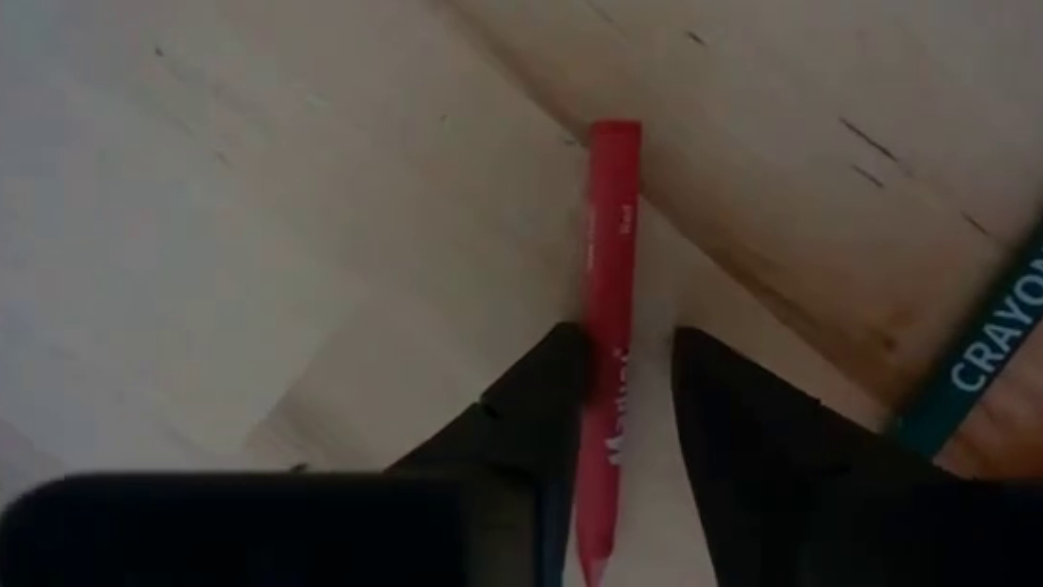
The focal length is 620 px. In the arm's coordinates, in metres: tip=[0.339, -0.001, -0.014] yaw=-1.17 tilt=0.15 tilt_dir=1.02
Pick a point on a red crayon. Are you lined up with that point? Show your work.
Red crayon: at (610, 266)
Going straight down, the gripper lands at: (639, 358)
Gap right in the image: about -0.004 m
Gap up in the image: about 0.018 m
Image right, in the arm's axes = (cos(yaw), sin(yaw)) = (cos(-1.17), sin(-1.17)) = (0.390, -0.921)
Image up, in the arm's axes = (-sin(yaw), cos(yaw)) = (0.921, 0.390)
Move = gap right * image right + gap up * image up = -0.004 * (0.390, -0.921) + 0.018 * (0.921, 0.390) = (0.015, 0.011) m
New position = tip + move = (0.339, -0.001) + (0.015, 0.011) = (0.354, 0.010) m
Length of the move = sqrt(0.015^2 + 0.011^2) = 0.019 m
Lined up (within 0.02 m)? 0.019 < 0.02, so yes
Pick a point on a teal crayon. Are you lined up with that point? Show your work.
Teal crayon: at (1034, 292)
Going straight down, the gripper lands at: (639, 358)
Gap right in the image: about 0.064 m
Gap up in the image: about 0.014 m
Image right, in the arm's axes = (cos(yaw), sin(yaw)) = (cos(-1.17), sin(-1.17)) = (0.390, -0.921)
Image up, in the arm's axes = (-sin(yaw), cos(yaw)) = (0.921, 0.390)
Move = gap right * image right + gap up * image up = 0.064 * (0.390, -0.921) + 0.014 * (0.921, 0.390) = (0.038, -0.053) m
New position = tip + move = (0.339, -0.001) + (0.038, -0.053) = (0.377, -0.054) m
Length of the move = sqrt(0.038^2 + (-0.053)^2) = 0.065 m
Lined up (within 0.02 m)? 0.065 >= 0.02, so no
